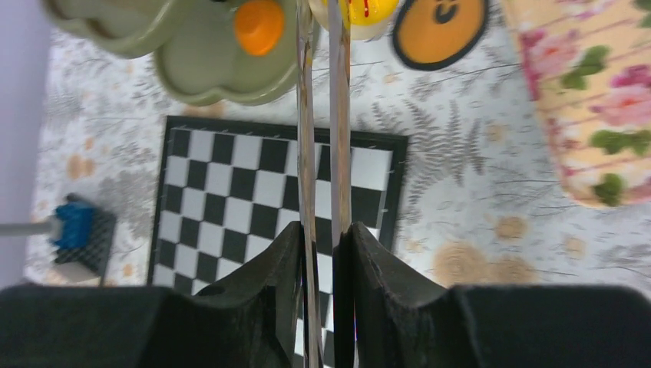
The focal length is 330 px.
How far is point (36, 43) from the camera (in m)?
0.603
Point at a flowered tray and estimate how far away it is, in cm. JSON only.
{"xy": [582, 37], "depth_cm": 25.0}
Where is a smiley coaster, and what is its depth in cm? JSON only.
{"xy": [439, 28], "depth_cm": 29.7}
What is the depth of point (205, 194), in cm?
39.1
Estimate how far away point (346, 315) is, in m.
0.116
